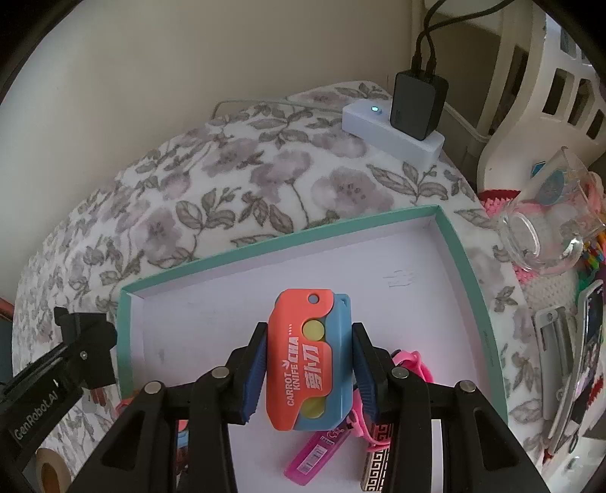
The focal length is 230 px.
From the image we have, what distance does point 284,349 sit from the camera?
98 mm

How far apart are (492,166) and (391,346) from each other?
0.716ft

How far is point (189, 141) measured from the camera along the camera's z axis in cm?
29.3

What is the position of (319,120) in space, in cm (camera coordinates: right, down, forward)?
(1.7, -19.2, 26.2)

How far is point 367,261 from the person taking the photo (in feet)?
0.584

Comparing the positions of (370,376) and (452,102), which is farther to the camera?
(452,102)

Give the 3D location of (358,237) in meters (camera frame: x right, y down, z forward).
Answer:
(0.040, -0.023, 0.178)

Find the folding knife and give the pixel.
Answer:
(308, 360)

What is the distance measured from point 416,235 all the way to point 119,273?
32.5 centimetres

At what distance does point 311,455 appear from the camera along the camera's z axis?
4.68 inches

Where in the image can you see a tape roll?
(47, 470)

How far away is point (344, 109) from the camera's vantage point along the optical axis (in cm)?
22.2

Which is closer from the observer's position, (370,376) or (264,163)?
(370,376)

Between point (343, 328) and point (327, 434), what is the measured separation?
8.3 cm

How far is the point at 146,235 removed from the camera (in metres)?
0.228

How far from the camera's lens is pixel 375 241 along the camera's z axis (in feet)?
0.601

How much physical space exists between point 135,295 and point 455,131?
457 millimetres

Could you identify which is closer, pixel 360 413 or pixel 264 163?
pixel 360 413

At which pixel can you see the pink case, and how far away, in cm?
(316, 453), 11.9 cm

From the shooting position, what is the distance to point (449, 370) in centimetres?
13.7
